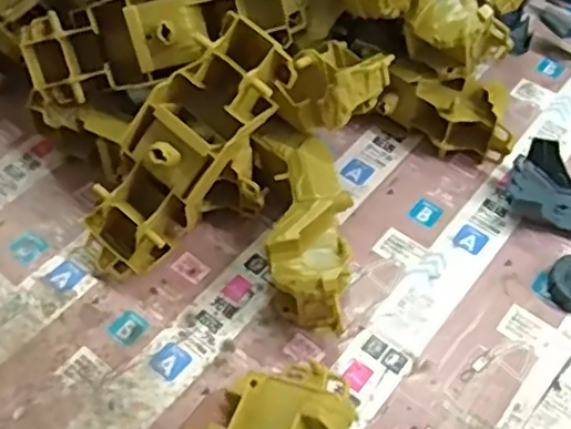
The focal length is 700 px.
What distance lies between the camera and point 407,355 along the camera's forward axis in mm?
424

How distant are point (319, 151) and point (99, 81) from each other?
0.516ft

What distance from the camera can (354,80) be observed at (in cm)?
42.1

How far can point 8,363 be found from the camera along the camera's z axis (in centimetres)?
42.7

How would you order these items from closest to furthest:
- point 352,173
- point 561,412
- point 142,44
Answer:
point 561,412, point 142,44, point 352,173

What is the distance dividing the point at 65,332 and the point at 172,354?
0.227 ft

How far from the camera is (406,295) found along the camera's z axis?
1.474ft

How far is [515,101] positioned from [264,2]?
219 millimetres

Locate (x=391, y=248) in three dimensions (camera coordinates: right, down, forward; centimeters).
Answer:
(7.2, 2.3, 46.9)

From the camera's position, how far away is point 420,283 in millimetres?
455

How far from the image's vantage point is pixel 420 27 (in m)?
0.453

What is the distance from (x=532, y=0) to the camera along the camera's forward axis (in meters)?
0.618

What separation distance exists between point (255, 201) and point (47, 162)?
17.0 centimetres

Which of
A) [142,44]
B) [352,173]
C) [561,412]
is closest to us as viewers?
[561,412]

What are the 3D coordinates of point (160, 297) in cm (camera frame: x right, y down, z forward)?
(-8.0, 5.3, 45.2)

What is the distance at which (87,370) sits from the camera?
0.422 meters

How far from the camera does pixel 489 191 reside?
49.7 cm

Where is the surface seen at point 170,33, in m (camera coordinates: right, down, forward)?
(-0.072, -0.113, 0.439)

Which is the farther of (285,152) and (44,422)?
(285,152)

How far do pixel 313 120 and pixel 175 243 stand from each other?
12.4 centimetres

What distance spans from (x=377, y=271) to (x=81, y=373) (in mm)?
194

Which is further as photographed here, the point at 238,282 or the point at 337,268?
the point at 238,282

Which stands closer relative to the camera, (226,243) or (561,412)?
(561,412)
